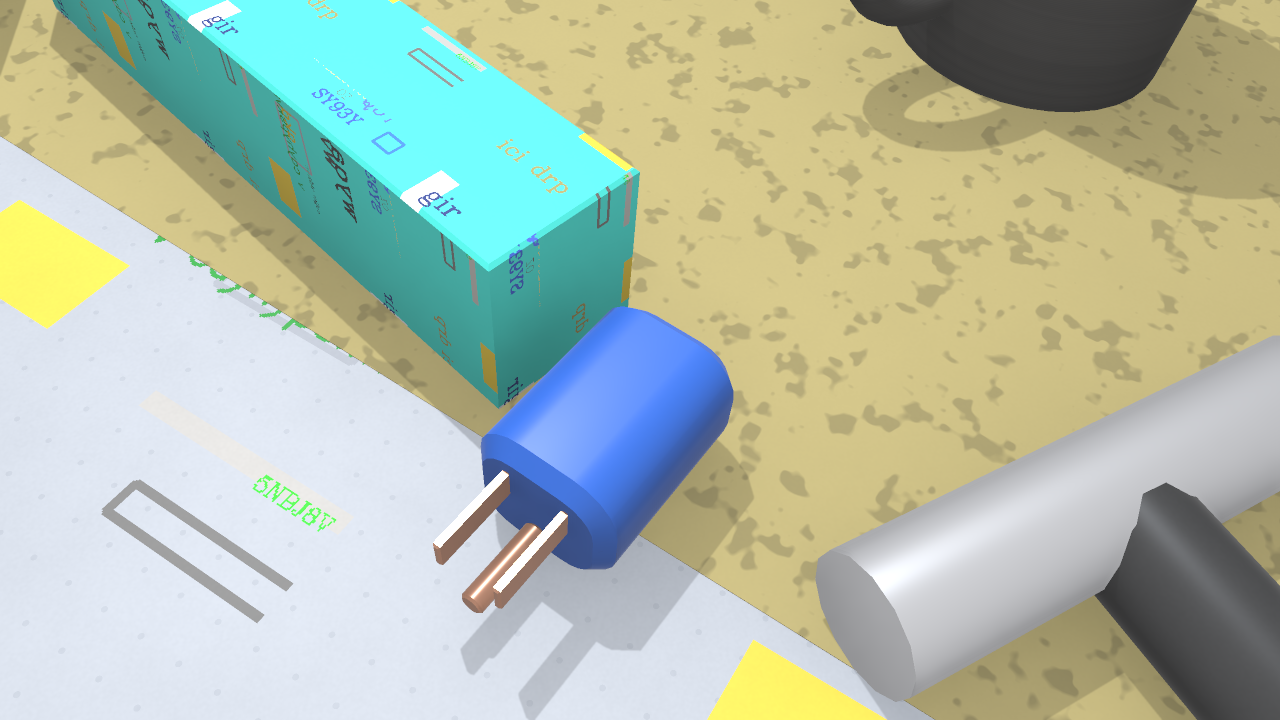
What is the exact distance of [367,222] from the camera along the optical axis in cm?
20.1

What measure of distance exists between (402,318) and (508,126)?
49 mm

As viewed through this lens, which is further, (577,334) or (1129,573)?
(577,334)

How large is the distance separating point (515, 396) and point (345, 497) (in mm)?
39

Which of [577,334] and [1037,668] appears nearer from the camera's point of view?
[1037,668]

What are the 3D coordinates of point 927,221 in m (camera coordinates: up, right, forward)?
(0.034, 0.070, 0.250)

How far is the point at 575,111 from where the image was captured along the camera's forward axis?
0.266m

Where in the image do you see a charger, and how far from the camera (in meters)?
(594,450), 0.172 meters

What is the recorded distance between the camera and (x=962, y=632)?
163 millimetres

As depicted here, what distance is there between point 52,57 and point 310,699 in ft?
0.628

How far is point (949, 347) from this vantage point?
8.91 inches

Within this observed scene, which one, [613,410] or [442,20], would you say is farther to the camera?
[442,20]

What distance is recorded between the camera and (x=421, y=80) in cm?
20.3

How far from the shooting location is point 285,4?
215mm

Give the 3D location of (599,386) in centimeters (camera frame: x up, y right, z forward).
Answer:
(-0.5, -0.7, 18.0)

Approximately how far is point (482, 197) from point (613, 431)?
0.160 feet

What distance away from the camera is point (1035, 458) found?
0.183m

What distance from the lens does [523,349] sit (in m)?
0.200
